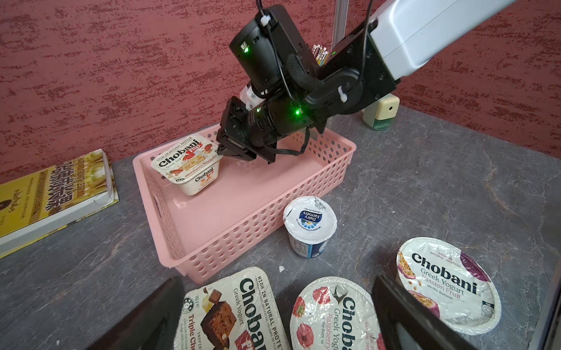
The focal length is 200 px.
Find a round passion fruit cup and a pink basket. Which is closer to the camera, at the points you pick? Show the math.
Round passion fruit cup: at (446, 284), depth ≈ 21.7 cm
Pink basket: at (242, 230), depth ≈ 28.4 cm
Comparison: 21.7 < 28.4
Answer: round passion fruit cup
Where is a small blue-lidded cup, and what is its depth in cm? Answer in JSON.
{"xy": [309, 221], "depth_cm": 27.9}
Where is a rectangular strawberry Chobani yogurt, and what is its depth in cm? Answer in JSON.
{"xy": [188, 164], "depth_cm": 37.2}
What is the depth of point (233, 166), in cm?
46.0
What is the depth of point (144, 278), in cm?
29.4
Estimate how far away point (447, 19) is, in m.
0.145
